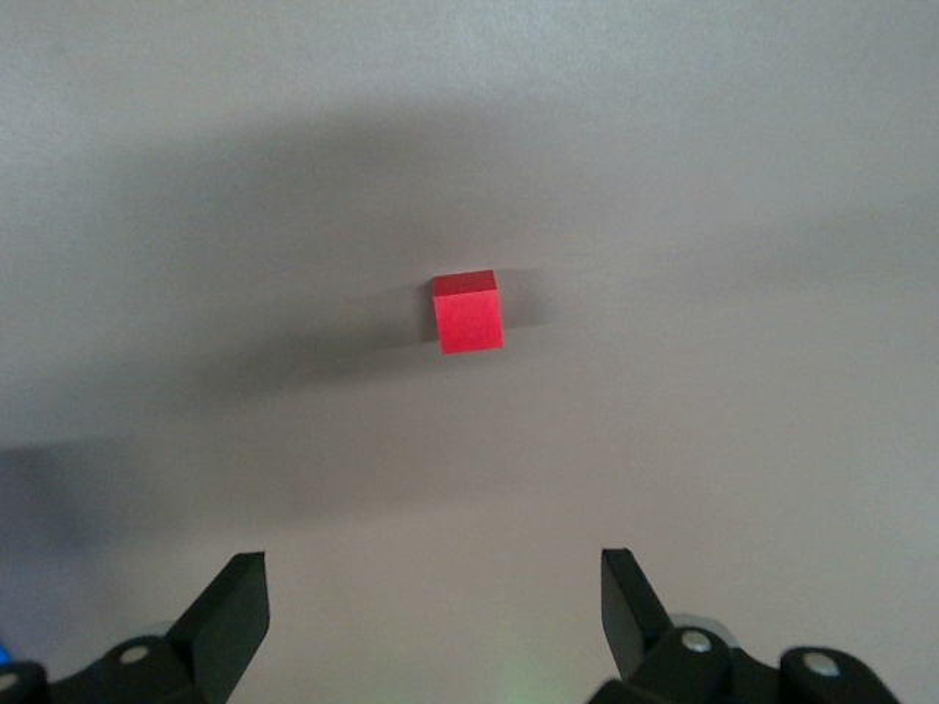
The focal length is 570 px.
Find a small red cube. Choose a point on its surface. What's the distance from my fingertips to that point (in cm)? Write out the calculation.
Where the fingertips would meet: pixel (435, 560), depth ≈ 16.4 cm
Small red cube: pixel (467, 308), depth ≈ 30.9 cm
Ahead = object depth − fingertip depth = 30.9 − 16.4 = 14.5 cm
Right of the fingertips ≈ 0.8 cm
Down from the fingertips ≈ -8.4 cm
Straight-line distance = √(ahead² + right² + down²) = √(14.5² + 0.8² + (-8.4)²) = 16.8 cm
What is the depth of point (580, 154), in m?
0.31
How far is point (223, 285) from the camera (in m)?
0.33
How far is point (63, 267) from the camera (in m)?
0.32
